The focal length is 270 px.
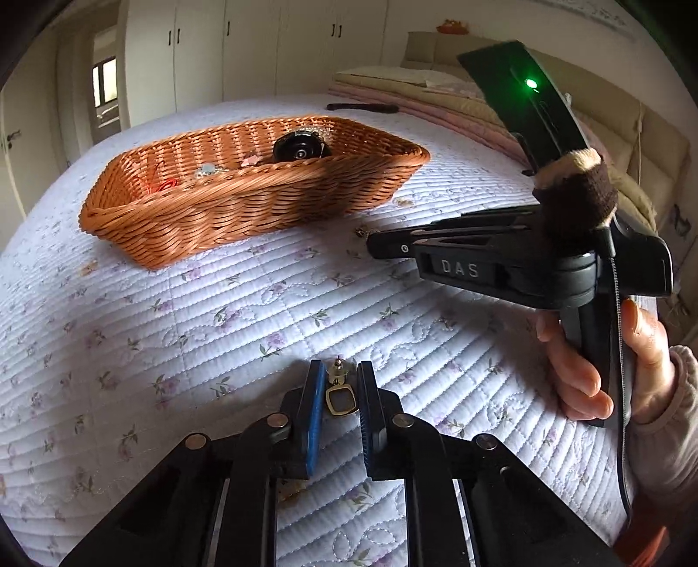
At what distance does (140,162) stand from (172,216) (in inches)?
6.91

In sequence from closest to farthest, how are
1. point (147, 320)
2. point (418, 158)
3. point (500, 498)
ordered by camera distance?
point (500, 498), point (147, 320), point (418, 158)

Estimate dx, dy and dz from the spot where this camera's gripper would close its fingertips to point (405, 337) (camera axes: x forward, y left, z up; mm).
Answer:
(17, -35, 13)

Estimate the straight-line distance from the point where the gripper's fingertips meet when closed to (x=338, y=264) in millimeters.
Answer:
78

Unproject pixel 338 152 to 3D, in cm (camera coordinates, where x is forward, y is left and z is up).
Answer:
(30.5, 0.7, 18.4)

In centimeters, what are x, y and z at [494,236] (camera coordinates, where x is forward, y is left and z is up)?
(9.8, -6.3, 2.6)

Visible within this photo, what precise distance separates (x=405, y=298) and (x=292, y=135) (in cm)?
18.5

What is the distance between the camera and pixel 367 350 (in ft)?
0.46

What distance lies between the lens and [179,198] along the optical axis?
115 mm

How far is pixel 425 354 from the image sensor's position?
14.1cm

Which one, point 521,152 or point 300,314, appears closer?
point 300,314

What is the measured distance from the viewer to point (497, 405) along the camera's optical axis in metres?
0.12

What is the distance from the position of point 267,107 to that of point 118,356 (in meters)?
0.92

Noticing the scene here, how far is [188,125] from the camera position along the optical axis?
53.7cm

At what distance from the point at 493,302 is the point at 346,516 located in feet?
0.54

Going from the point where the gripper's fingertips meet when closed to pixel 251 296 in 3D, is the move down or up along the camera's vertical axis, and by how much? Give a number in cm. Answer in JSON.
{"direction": "up", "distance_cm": 3.6}

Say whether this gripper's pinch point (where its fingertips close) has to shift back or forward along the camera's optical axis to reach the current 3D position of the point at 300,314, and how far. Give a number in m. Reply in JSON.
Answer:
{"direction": "forward", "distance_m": 0.020}

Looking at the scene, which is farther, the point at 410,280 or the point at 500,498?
the point at 410,280

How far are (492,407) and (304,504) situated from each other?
10.5 centimetres

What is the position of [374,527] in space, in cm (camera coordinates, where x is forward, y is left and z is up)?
(7.7, -1.2, -9.1)

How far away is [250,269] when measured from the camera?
17.2cm

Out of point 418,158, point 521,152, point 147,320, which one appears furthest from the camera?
point 521,152

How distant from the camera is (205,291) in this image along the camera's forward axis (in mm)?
155

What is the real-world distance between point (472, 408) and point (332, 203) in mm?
179

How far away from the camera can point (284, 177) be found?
0.480ft

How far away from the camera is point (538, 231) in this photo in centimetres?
8.3
